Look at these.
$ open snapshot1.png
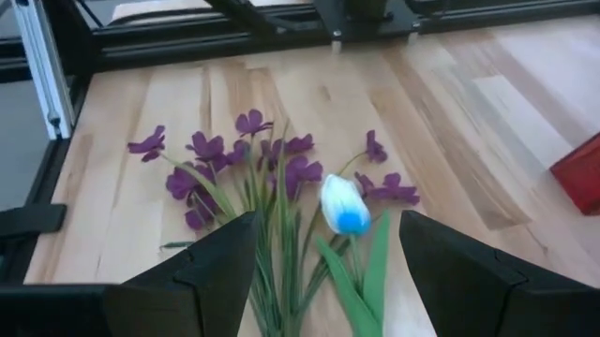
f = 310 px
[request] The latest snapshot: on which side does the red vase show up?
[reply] Right
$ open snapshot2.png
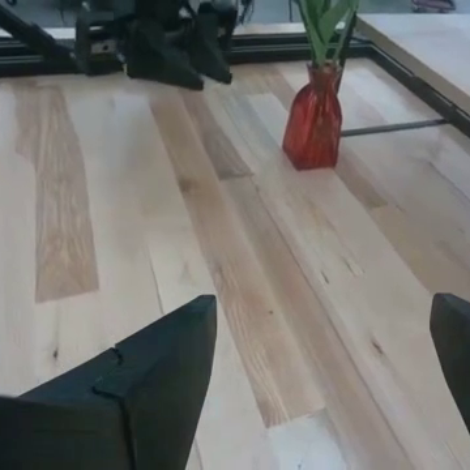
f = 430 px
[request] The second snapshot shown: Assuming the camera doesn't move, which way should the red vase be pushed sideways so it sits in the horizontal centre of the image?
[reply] Left
